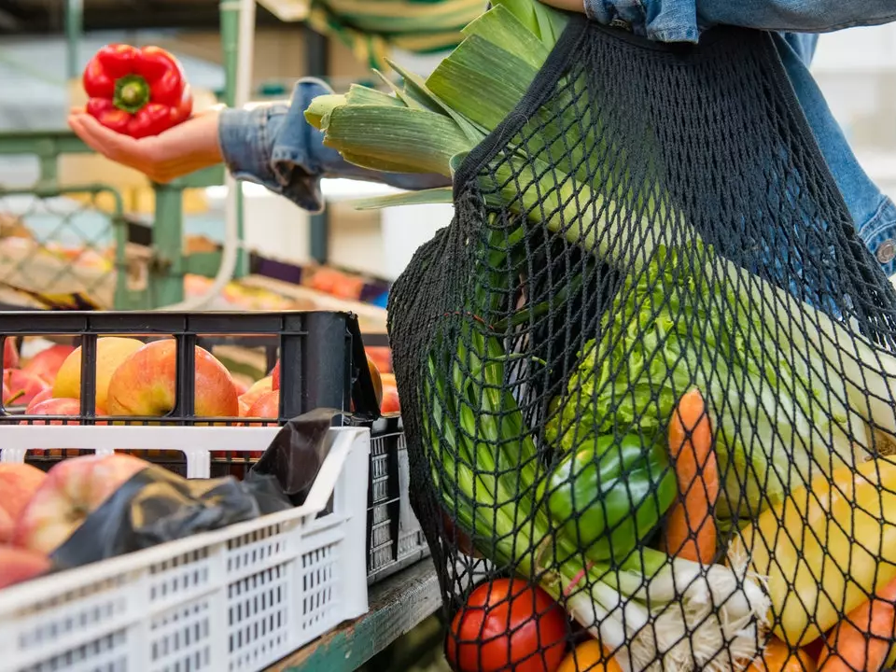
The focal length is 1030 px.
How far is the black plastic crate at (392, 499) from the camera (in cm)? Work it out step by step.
Opposite edges: (392, 416), (398, 571)
True size ≈ 15.8 cm
Size in the image = √((398 − 392)² + (571 − 416)²) = 155 px
Depth = focal length × true size ÷ size in the image = 1030 × 15.8 ÷ 155 = 105.0 cm
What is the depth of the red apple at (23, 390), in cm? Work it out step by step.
Opposite edges: (2, 387), (49, 387)
True size ≈ 6.2 cm
Size in the image = 49 − 2 = 47 px
Depth = focal length × true size ÷ size in the image = 1030 × 6.2 ÷ 47 = 135.9 cm
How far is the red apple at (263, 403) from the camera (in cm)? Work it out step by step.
Opposite edges: (247, 410), (279, 410)
True size ≈ 3.3 cm
Size in the image = 279 − 247 = 32 px
Depth = focal length × true size ÷ size in the image = 1030 × 3.3 ÷ 32 = 106.2 cm
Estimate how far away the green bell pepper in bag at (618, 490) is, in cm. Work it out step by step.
Opposite edges: (657, 442), (569, 541)
True size ≈ 9.9 cm
Size in the image = √((657 − 569)² + (541 − 442)²) = 132 px
Depth = focal length × true size ÷ size in the image = 1030 × 9.9 ÷ 132 = 77.2 cm
